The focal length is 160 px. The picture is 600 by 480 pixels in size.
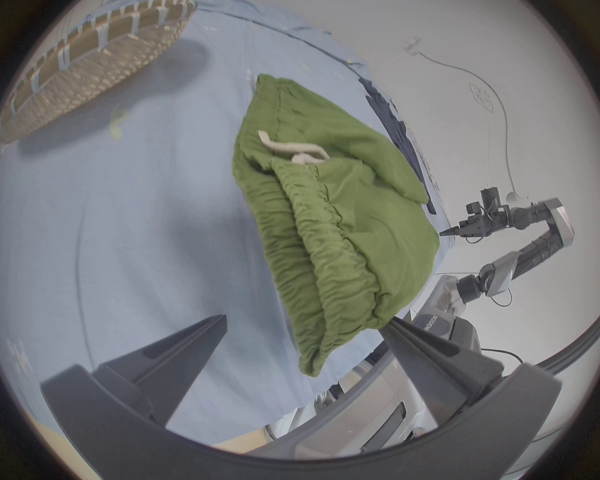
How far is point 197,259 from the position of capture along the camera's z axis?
9.5 centimetres

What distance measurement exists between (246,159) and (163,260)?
3.84 inches

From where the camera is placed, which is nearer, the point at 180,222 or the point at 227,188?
the point at 180,222

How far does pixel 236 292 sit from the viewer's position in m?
0.10

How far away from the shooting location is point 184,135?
0.10m

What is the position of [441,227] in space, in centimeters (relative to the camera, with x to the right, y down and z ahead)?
(61.9, -5.1, 56.9)

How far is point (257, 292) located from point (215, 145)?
0.13 meters

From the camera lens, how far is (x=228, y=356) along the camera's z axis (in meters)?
0.09

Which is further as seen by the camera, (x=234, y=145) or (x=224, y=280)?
(x=234, y=145)

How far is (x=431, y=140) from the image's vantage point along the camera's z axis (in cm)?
71.2

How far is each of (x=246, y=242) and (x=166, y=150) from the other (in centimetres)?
10.1

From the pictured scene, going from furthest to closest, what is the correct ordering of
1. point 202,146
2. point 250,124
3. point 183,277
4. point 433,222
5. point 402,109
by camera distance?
1. point 402,109
2. point 433,222
3. point 250,124
4. point 202,146
5. point 183,277

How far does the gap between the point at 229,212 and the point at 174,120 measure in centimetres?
10.5

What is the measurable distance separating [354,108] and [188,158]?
0.43 meters

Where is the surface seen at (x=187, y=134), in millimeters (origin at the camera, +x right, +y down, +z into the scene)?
(-98, -91, 107)

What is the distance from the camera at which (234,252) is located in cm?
11.1

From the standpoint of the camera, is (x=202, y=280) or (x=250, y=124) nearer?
(x=202, y=280)

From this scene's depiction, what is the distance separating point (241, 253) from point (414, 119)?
1284 millimetres

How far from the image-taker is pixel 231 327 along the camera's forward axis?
95 mm

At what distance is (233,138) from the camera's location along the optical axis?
132mm

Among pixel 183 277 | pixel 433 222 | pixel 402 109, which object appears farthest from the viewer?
pixel 402 109

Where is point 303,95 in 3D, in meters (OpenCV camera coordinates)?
(0.004, -0.197, 0.175)

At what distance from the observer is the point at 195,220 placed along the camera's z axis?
10.0cm
